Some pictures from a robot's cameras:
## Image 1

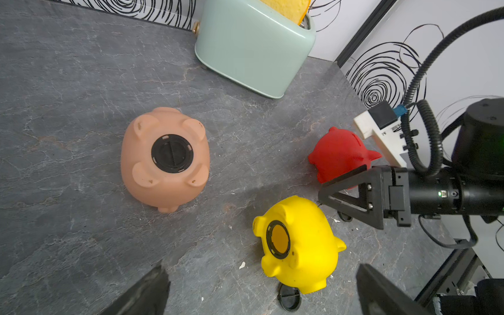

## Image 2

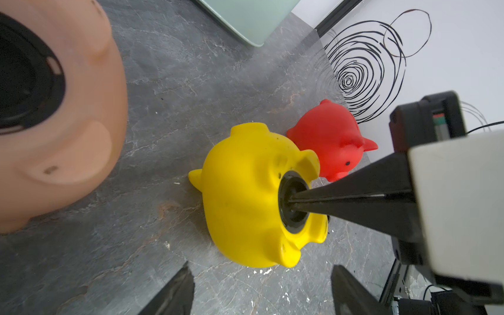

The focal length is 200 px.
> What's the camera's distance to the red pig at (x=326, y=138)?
I'd say 28.6 cm.
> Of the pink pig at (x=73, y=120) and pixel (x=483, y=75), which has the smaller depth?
The pink pig at (x=73, y=120) is nearer.
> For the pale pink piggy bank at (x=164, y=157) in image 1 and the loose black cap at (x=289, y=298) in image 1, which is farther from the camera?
The loose black cap is further away.
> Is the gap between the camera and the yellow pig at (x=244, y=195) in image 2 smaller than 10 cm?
nope
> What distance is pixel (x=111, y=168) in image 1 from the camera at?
Looks like 28.5 cm.
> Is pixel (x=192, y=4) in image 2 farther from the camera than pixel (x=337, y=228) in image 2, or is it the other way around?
That's pixel (x=337, y=228) in image 2.
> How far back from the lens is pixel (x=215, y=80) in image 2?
Roughly 28.1 cm.
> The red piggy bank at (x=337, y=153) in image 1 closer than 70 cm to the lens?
yep
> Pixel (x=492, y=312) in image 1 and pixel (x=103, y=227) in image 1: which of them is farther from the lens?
I think pixel (x=492, y=312) in image 1.
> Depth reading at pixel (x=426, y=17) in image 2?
Pixel (x=426, y=17) in image 2 sits about 53.4 cm away.
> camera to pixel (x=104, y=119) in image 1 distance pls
Close to 31.5 cm.
